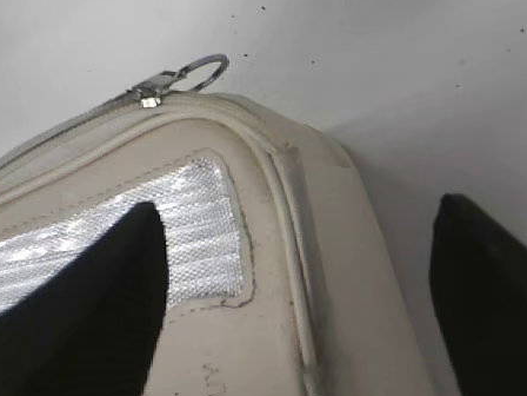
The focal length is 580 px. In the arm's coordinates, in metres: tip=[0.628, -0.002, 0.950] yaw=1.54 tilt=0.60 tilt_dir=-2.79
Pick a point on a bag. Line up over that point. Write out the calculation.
Bag: at (286, 335)
Going straight down, the gripper lands at: (380, 218)
Offset right in the image ≈ -0.017 m
Offset up in the image ≈ -0.031 m
Image right, in the arm's axes = (cos(yaw), sin(yaw)) = (cos(1.54), sin(1.54)) = (0.031, 1.000)
Image up, in the arm's axes = (-sin(yaw), cos(yaw)) = (-1.000, 0.031)
Move = offset right · image right + offset up · image up = -0.017 · (0.031, 1.000) + (-0.031) · (-1.000, 0.031) = (0.030, -0.018) m
New position = tip + move = (0.628, -0.002) + (0.030, -0.018) = (0.658, -0.020) m
Distance to move = √(0.030² + (-0.018)²) = 0.035 m
Lined up already (within 0.02 m)? 0.035 ≥ 0.02, so no
